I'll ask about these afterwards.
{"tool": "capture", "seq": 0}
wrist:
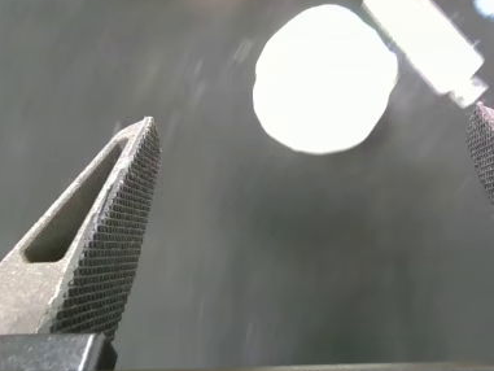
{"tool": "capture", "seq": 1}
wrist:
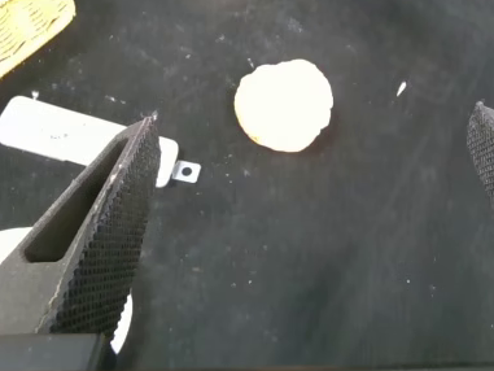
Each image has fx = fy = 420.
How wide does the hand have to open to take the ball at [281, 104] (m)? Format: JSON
{"answer_m": 0.079}
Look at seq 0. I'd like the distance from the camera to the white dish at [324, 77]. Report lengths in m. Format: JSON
{"answer_m": 0.337}
